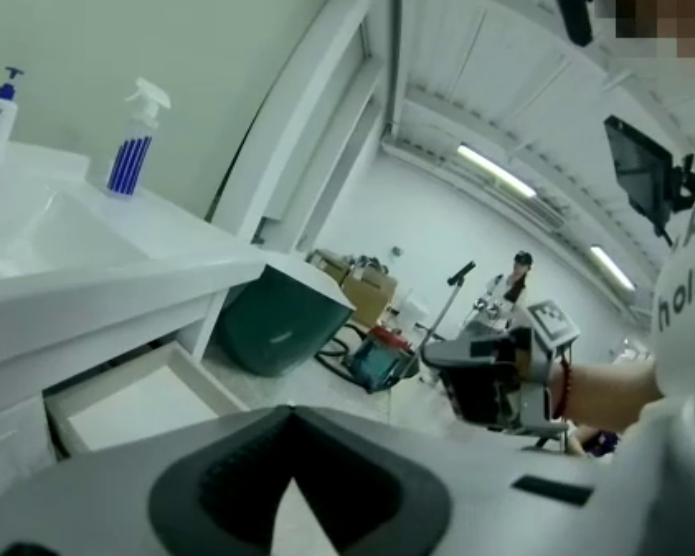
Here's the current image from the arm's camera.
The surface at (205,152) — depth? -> around 105 centimeters
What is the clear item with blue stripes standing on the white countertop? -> It is a spray bottle with a white trigger top.
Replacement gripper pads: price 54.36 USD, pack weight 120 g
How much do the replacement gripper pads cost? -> 54.36 USD
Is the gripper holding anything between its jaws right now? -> No, nothing
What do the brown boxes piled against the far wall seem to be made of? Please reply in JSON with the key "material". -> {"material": "cardboard"}
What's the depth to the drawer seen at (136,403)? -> around 30 centimeters
